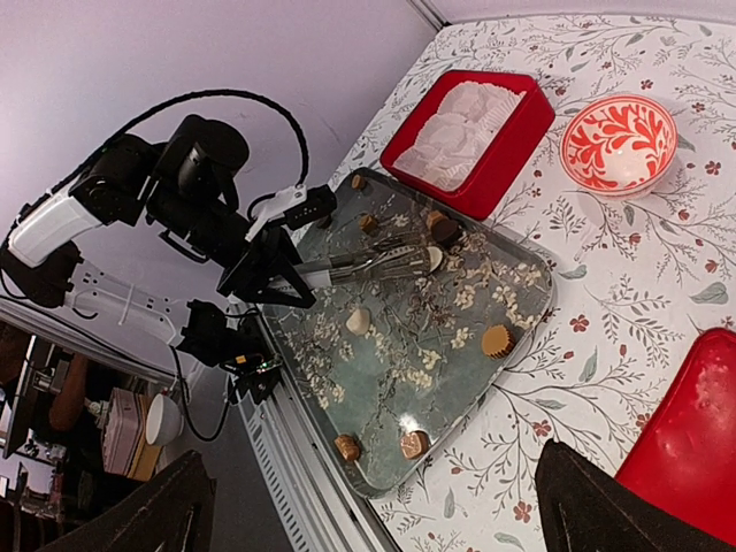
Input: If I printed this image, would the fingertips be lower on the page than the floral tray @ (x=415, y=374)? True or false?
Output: true
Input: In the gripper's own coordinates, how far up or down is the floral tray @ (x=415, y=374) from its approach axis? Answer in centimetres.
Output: down: 18.0
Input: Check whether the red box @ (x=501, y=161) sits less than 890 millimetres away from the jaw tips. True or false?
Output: true
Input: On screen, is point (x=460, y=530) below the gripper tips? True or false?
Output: true
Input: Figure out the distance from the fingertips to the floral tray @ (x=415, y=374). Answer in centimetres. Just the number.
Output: 31.9
